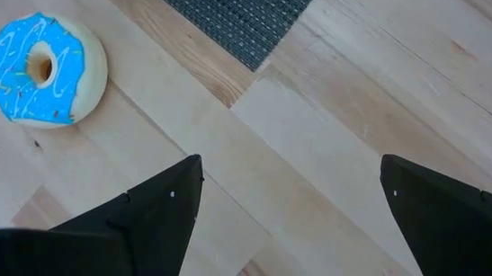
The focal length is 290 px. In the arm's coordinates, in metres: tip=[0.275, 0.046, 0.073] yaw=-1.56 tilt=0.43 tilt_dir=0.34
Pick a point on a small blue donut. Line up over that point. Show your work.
Small blue donut: pixel (31, 102)
Where the gripper would land: (299, 149)
Offset right in the image ≈ -0.177 m
Offset up in the image ≈ 0.032 m
Image right, in the arm's axes = (cos(yaw), sin(yaw)) = (cos(-1.56), sin(-1.56)) = (0.011, -1.000)
Image up, in the arm's axes = (-sin(yaw), cos(yaw)) = (1.000, 0.011)
Move = offset right * image right + offset up * image up = -0.177 * (0.011, -1.000) + 0.032 * (1.000, 0.011) = (0.030, 0.177) m
Goal = tip + move = (0.275, 0.046) + (0.030, 0.177) = (0.305, 0.223) m
Distance to move = sqrt(0.030^2 + 0.177^2) = 0.180 m
Lined up already (within 0.02 m)? 0.180 >= 0.02, so no
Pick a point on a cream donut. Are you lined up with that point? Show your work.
Cream donut: pixel (46, 66)
Where the gripper would land: (299, 149)
Offset right in the image ≈ -0.182 m
Offset up in the image ≈ 0.059 m
Image right, in the arm's axes = (cos(yaw), sin(yaw)) = (cos(-1.56), sin(-1.56)) = (0.011, -1.000)
Image up, in the arm's axes = (-sin(yaw), cos(yaw)) = (1.000, 0.011)
Move = offset right * image right + offset up * image up = -0.182 * (0.011, -1.000) + 0.059 * (1.000, 0.011) = (0.057, 0.183) m
Goal = tip + move = (0.275, 0.046) + (0.057, 0.183) = (0.332, 0.229) m
Distance to move = sqrt(0.057^2 + 0.183^2) = 0.192 m
Lined up (within 0.02 m)? 0.192 >= 0.02, so no
